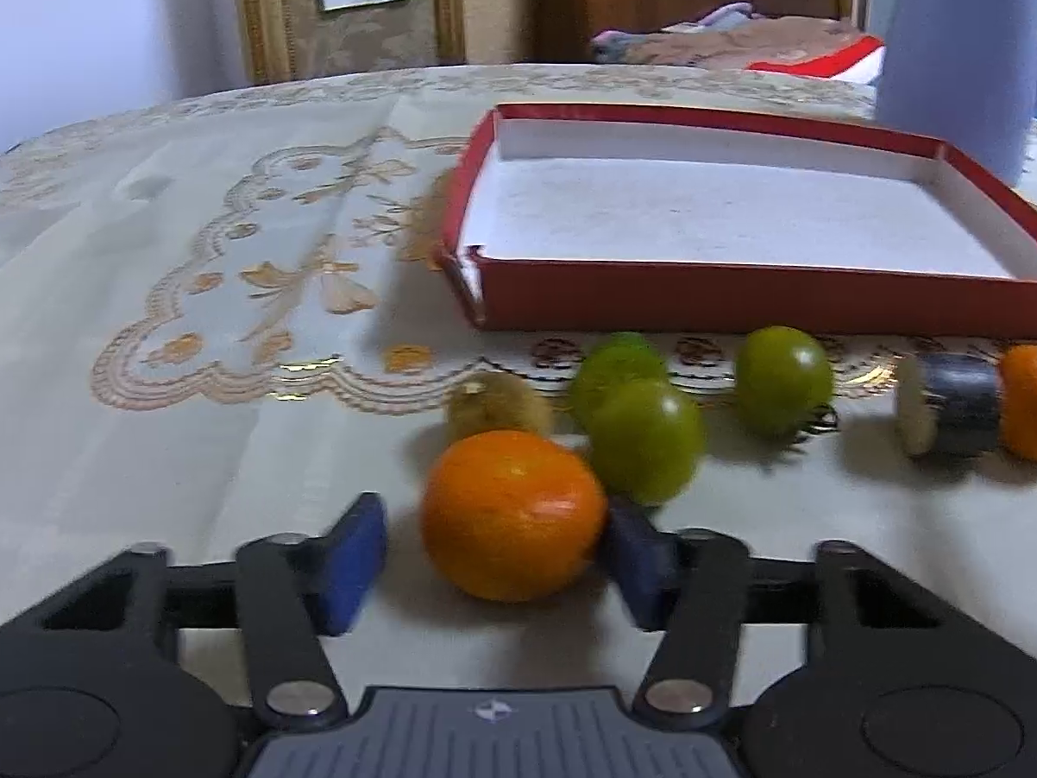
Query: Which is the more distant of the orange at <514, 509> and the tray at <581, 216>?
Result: The tray, I'd say.
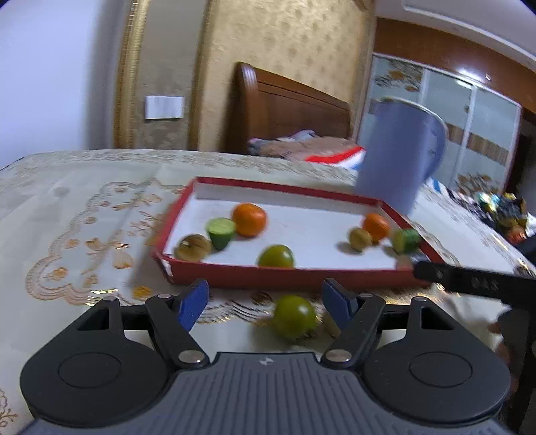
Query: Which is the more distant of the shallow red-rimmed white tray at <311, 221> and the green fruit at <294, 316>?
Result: The shallow red-rimmed white tray, I'd say.
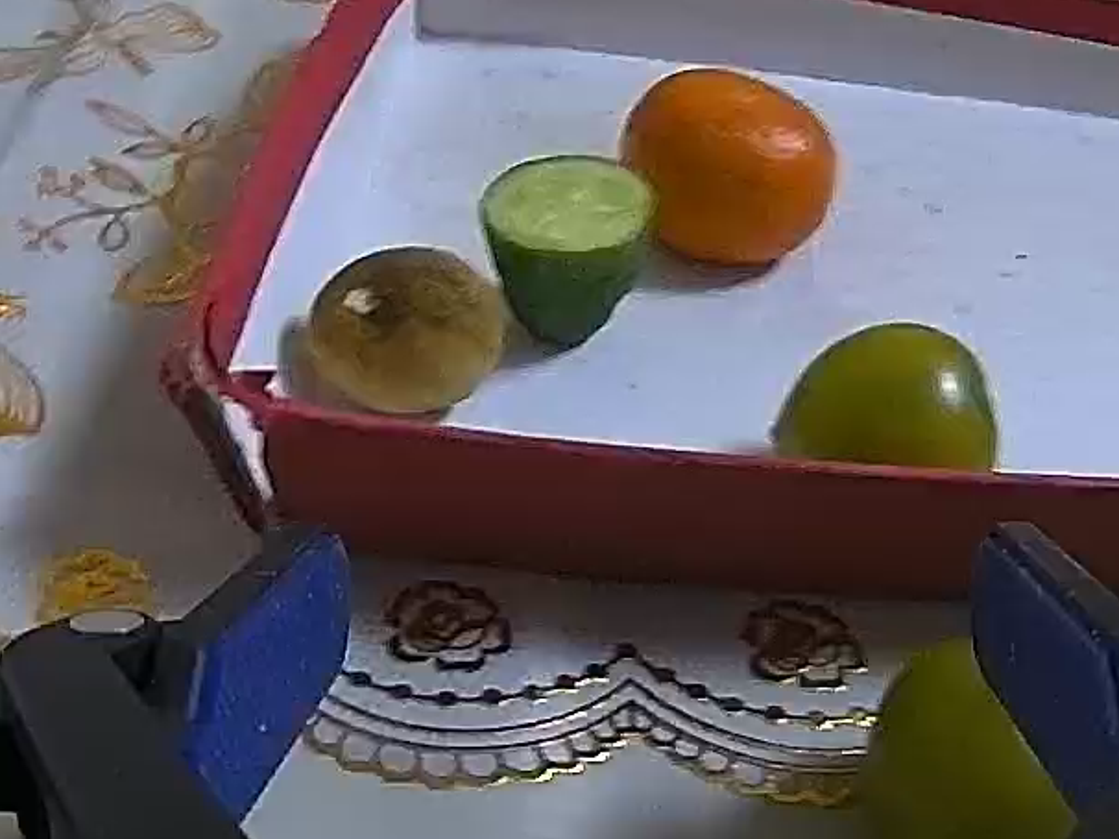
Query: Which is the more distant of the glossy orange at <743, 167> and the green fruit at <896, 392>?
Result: The glossy orange, I'd say.
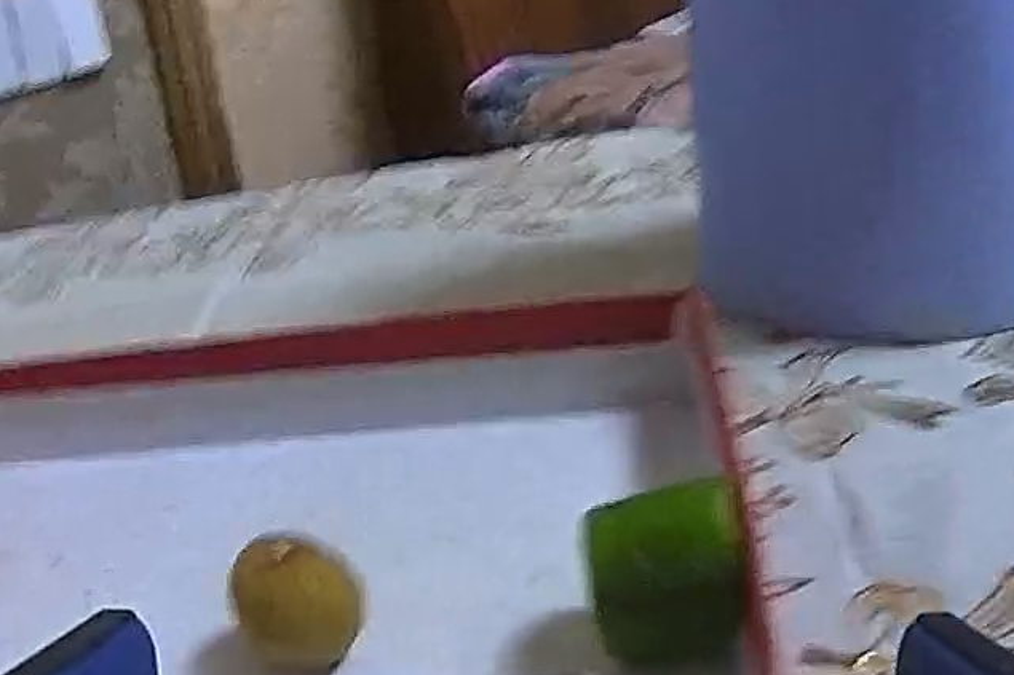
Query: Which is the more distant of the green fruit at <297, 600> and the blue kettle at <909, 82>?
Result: The blue kettle, I'd say.
